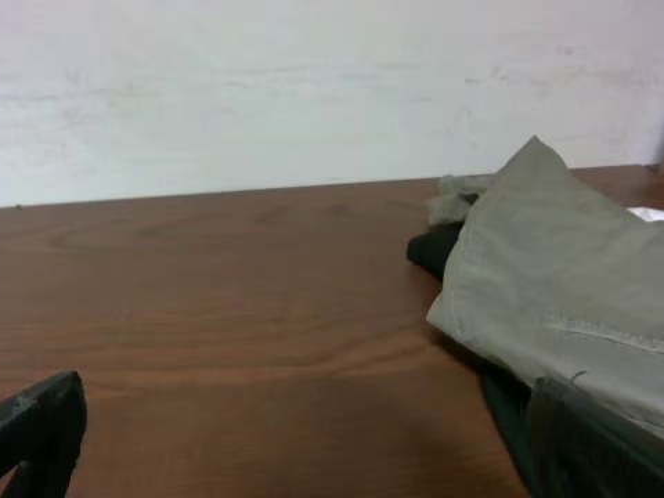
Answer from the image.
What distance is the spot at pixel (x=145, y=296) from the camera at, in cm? Roughly 40.4 cm from the viewpoint.
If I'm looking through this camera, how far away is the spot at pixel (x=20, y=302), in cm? 39.7 cm or so.
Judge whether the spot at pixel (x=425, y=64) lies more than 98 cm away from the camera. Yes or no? no
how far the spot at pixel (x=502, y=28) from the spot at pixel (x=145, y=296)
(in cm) They're about 50.9 cm apart.
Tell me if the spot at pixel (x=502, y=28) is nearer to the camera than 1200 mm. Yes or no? yes
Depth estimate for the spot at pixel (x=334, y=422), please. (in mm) Close to 288 mm.
